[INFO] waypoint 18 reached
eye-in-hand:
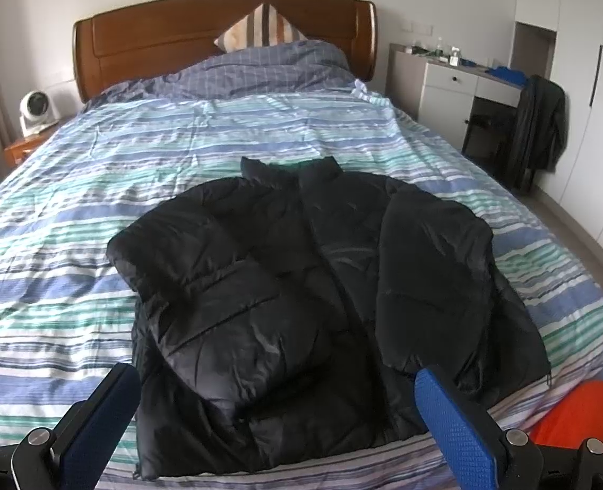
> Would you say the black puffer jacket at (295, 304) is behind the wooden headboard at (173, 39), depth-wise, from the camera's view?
No
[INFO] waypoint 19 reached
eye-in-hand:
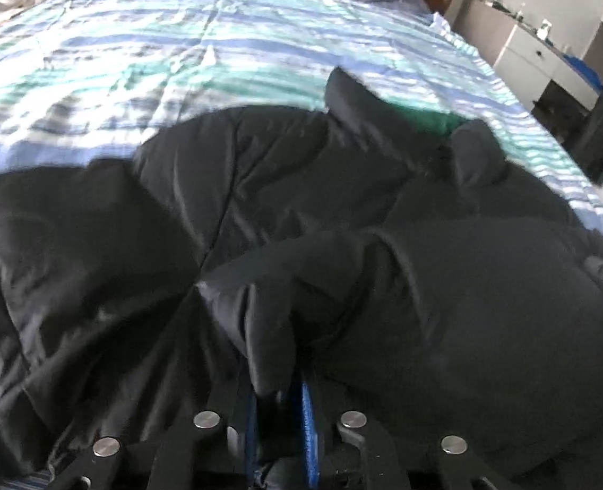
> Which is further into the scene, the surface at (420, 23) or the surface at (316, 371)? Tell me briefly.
Probably the surface at (420, 23).
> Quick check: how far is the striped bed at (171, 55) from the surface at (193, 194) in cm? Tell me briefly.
29.5 cm
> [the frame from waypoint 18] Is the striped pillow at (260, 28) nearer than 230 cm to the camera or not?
Yes
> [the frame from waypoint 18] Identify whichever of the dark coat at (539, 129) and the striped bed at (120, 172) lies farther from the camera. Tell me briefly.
That's the dark coat.
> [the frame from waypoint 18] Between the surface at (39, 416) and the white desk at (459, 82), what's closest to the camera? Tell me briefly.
Going with the surface at (39, 416).
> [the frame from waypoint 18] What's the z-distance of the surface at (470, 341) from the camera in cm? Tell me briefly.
It's roughly 29.2 cm from the lens.
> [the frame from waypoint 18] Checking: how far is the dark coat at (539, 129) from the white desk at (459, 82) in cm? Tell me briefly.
Looks like 65.6 cm.
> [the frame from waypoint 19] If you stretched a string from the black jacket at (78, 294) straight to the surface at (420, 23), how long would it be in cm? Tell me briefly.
approx 127.7 cm
